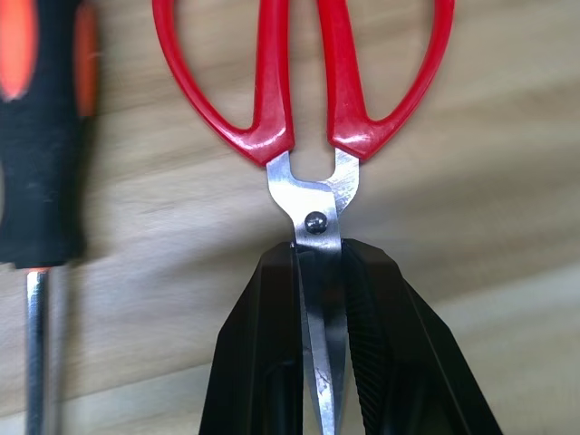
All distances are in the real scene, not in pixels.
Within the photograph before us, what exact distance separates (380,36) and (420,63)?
0.60 inches

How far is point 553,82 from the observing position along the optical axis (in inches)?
4.41

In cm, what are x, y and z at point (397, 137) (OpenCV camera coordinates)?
(3.3, -2.5, 10.9)

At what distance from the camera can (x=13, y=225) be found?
9.5 cm

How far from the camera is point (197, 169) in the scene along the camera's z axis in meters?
0.107

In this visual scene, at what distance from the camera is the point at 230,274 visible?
0.106m

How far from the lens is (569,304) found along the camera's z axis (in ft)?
0.360

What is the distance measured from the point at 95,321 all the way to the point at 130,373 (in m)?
0.019

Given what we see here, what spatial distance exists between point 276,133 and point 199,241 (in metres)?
0.039

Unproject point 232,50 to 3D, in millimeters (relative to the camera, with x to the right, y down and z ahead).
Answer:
(-18, -52, 110)

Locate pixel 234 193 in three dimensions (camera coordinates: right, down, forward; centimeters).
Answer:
(-1.7, -0.8, 10.7)

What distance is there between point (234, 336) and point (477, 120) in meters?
0.097

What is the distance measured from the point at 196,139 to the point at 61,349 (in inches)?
2.91

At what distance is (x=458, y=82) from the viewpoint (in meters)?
0.111

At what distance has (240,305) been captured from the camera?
0.073 m

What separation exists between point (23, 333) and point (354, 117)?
0.115 m

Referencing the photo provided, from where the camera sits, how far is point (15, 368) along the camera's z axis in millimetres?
103

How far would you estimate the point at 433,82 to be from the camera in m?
0.111
